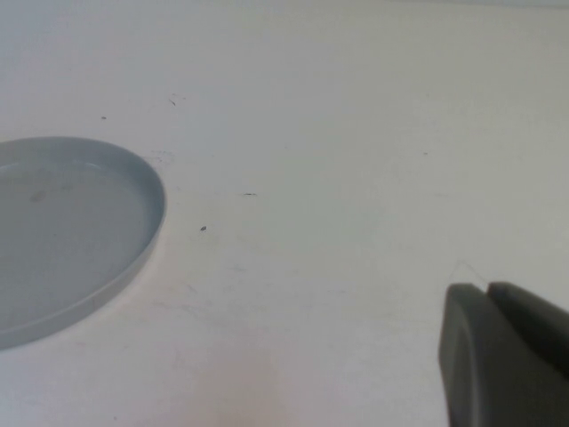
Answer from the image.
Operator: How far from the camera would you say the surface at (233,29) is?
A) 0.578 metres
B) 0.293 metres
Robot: A) 0.578 metres
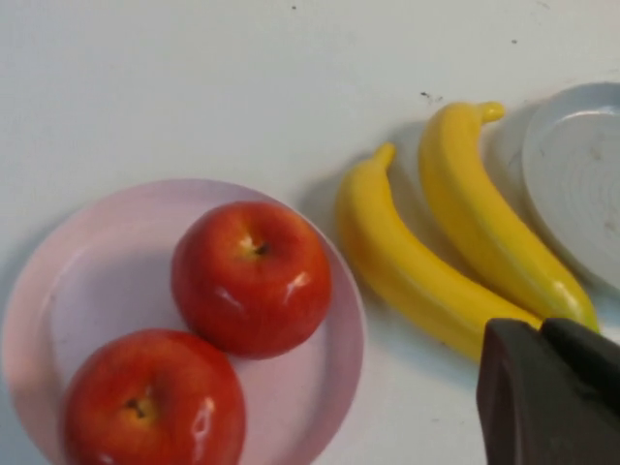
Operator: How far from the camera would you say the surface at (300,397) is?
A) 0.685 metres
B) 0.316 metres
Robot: B) 0.316 metres
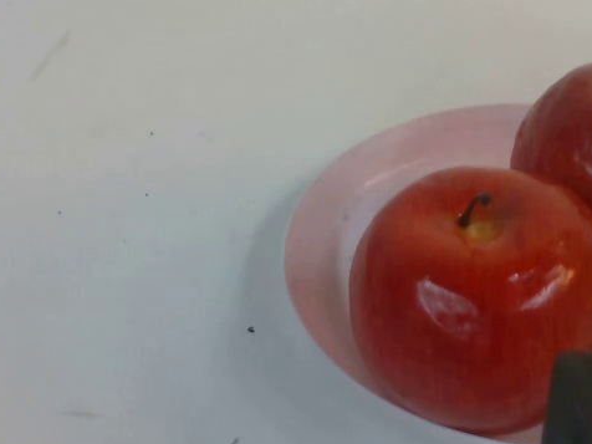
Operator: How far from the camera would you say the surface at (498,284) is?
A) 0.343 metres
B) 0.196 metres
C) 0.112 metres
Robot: B) 0.196 metres
